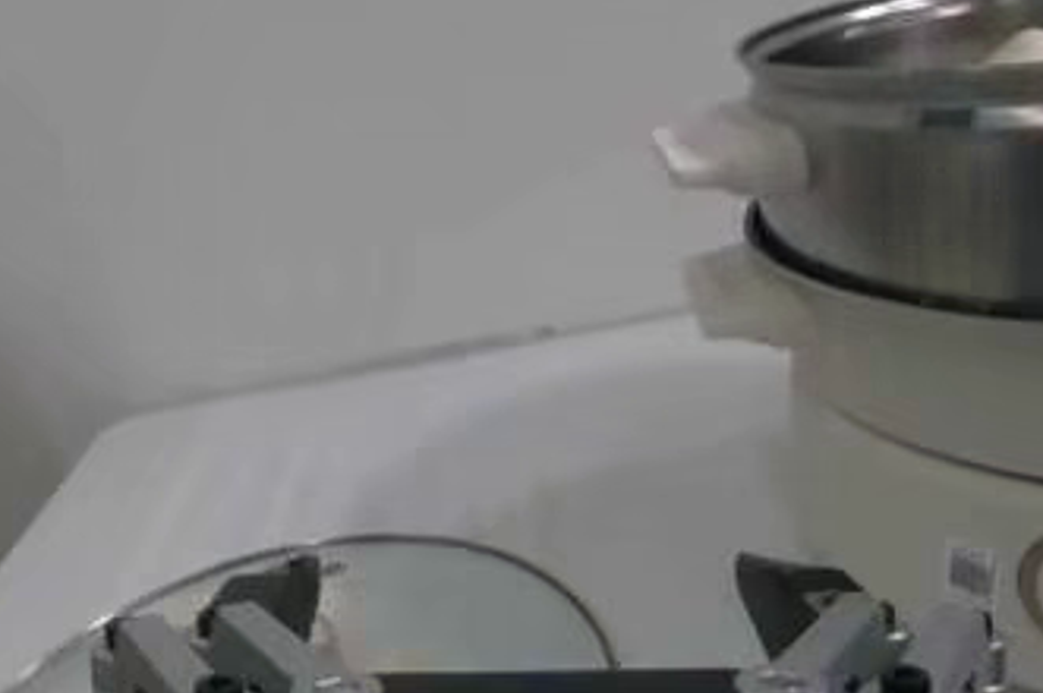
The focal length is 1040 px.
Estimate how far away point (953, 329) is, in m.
0.312
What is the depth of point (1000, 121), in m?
0.279
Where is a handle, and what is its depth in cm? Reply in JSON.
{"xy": [729, 149], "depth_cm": 36.0}
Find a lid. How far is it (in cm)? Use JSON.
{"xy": [436, 606], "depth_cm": 47.2}
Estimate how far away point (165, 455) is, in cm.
69.3
